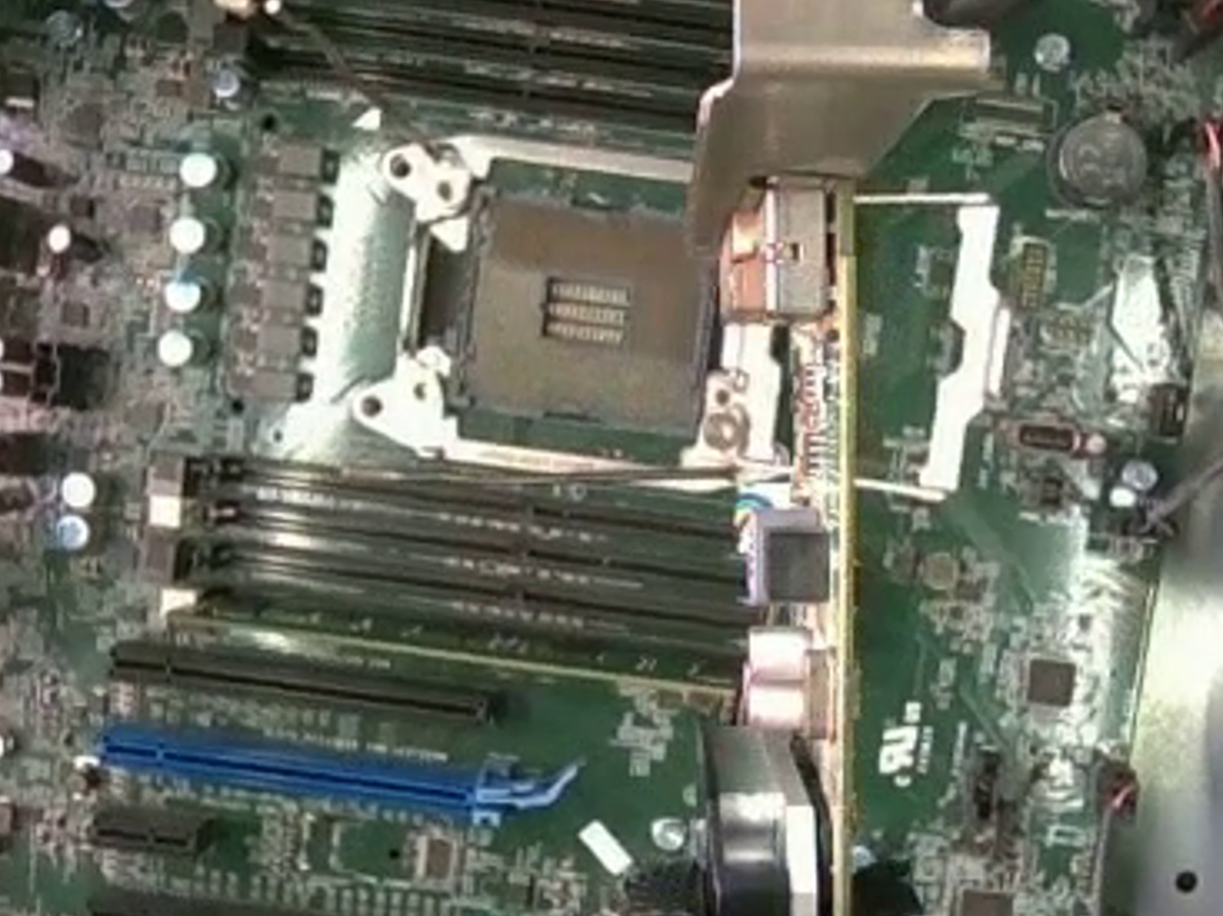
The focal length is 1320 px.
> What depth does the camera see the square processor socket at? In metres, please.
around 0.306 metres
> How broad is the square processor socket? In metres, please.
around 0.055 metres
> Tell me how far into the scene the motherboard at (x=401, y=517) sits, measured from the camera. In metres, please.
around 0.310 metres
